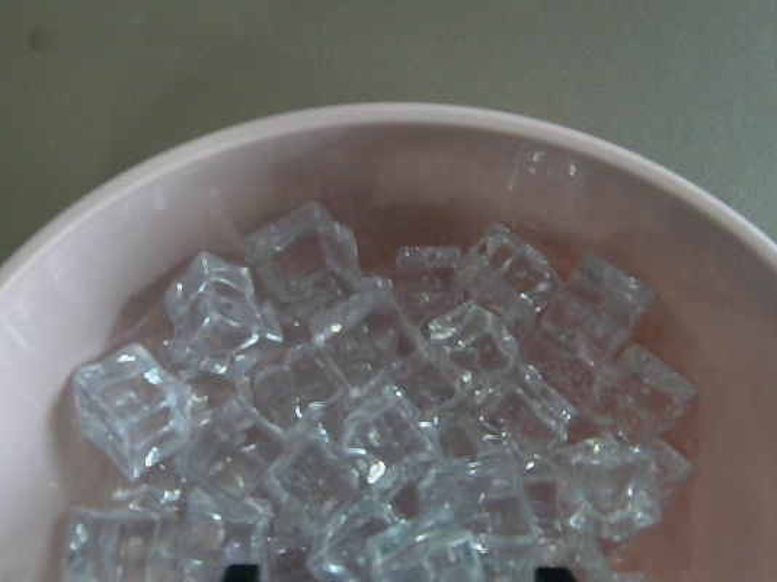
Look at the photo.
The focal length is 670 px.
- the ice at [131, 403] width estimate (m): 0.032
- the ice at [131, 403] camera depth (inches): 6.9
